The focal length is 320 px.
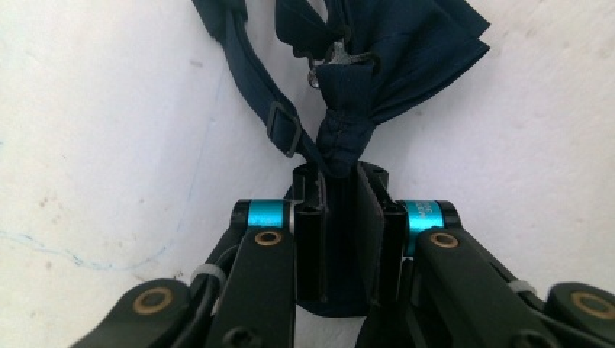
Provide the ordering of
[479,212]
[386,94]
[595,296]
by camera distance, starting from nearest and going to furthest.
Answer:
[595,296], [386,94], [479,212]

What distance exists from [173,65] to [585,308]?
13.9 centimetres

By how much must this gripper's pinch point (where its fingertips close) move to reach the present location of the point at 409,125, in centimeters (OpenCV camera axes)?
(2.7, -2.4, 0.1)

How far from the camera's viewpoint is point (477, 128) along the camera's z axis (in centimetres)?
11.1

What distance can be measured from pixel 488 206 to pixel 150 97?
134 mm

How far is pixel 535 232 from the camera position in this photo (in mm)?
108

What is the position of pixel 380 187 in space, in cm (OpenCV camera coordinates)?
(2.0, 0.4, 8.6)

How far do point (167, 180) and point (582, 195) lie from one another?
150 mm

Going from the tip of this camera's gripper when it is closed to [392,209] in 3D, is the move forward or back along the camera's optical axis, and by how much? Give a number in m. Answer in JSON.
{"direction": "back", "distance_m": 0.034}

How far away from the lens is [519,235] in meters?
0.108

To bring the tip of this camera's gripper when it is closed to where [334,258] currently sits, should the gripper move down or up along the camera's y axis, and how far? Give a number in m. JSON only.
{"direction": "down", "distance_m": 0.018}

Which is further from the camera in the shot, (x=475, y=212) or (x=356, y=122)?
(x=475, y=212)

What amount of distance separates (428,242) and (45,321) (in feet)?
0.495

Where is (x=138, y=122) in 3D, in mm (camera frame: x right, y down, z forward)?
(-67, -20, 125)

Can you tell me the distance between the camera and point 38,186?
0.129 m

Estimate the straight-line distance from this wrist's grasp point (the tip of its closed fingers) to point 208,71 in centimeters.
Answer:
6.8

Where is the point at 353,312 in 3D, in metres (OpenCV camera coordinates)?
(0.014, 0.042, 0.094)

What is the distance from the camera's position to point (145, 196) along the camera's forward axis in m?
0.124

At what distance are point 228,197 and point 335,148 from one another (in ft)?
0.168

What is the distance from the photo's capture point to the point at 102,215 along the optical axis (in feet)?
0.411

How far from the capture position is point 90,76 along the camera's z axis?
0.419 ft

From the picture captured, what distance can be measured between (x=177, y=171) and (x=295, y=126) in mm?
64

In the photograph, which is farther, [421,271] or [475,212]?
[475,212]

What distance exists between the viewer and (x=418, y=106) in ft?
0.373

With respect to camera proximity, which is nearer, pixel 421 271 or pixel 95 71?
pixel 421 271

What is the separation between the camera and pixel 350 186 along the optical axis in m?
0.093

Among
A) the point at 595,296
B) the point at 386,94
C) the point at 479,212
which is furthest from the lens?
the point at 479,212
